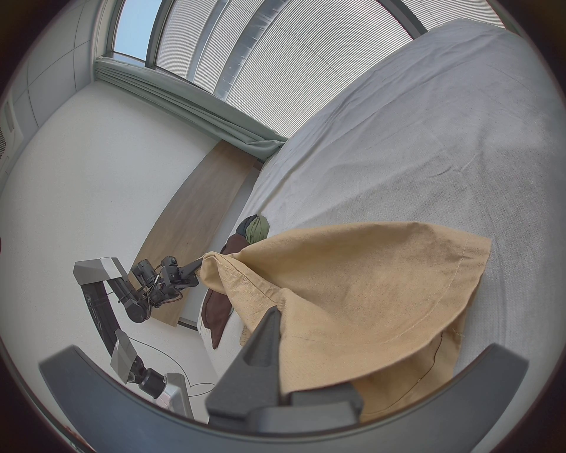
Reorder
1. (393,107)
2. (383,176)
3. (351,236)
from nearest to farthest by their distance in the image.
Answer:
(351,236) < (383,176) < (393,107)

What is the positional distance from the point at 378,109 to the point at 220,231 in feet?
3.593

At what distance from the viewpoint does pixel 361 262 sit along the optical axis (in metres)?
0.152

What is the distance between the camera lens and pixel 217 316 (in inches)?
17.80

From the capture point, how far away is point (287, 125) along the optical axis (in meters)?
1.113

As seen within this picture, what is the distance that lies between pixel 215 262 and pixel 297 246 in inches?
6.48

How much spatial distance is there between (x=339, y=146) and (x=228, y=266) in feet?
1.377

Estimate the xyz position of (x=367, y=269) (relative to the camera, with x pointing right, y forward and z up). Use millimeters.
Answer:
(89, 146, -45)

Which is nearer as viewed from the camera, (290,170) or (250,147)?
(290,170)

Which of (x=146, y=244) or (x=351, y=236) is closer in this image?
(x=351, y=236)

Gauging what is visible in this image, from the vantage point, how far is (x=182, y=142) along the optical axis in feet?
3.549

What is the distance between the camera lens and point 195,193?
1.001 m

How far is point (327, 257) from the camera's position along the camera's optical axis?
0.176m

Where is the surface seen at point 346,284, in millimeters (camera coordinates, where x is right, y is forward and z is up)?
(71, 157, -64)

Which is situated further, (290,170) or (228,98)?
(228,98)

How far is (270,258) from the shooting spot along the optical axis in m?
0.223

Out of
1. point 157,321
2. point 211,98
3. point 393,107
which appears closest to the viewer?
point 393,107

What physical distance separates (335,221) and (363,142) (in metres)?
0.213

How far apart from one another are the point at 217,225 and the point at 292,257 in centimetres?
95.1

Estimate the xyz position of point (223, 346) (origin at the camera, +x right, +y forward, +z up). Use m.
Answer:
(-0.184, 0.378, -0.370)

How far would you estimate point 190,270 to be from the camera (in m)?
0.323

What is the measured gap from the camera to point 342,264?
166mm

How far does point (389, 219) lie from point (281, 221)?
325 millimetres
